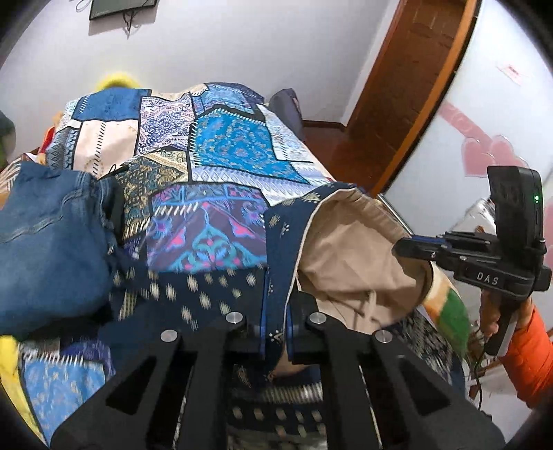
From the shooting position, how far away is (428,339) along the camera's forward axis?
0.228m

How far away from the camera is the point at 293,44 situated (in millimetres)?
1130

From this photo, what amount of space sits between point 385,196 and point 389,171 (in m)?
0.181

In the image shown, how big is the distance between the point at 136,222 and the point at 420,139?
128.7 centimetres

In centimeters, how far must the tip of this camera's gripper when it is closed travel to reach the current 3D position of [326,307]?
8.0

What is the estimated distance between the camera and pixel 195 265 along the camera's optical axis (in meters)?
0.237

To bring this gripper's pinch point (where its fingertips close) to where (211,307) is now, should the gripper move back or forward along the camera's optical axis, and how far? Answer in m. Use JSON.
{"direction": "forward", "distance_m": 0.055}

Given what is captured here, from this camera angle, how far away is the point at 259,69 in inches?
47.34

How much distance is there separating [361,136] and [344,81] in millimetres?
577

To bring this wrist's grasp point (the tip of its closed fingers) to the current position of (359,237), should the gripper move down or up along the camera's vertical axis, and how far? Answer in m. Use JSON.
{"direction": "up", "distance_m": 0.023}

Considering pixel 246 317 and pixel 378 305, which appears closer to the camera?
pixel 246 317

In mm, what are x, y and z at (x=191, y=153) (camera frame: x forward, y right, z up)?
(367, -164, 132)

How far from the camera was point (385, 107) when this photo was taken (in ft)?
5.028

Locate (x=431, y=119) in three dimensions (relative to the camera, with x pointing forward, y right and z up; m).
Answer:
(0.811, 0.826, 0.554)

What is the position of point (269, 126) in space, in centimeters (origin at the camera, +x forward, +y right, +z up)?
(57.5, -2.3, 28.3)

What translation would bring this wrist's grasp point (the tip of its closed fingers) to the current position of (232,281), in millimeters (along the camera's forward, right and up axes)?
(89, -48, -28)

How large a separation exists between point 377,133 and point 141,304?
6.842 ft

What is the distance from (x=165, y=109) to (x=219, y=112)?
18.0cm

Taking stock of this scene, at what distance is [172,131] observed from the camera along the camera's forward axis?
1.449 ft

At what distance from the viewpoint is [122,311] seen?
0.154 metres

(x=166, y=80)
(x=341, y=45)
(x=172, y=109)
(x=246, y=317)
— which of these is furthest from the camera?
(x=341, y=45)

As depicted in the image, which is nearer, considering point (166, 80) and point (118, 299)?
point (118, 299)

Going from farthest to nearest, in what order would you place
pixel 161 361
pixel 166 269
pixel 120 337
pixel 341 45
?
pixel 341 45, pixel 166 269, pixel 120 337, pixel 161 361

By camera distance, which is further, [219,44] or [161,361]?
[219,44]

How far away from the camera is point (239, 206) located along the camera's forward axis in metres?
0.311

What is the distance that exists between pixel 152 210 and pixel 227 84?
59.9 cm

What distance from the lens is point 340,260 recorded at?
0.176 meters
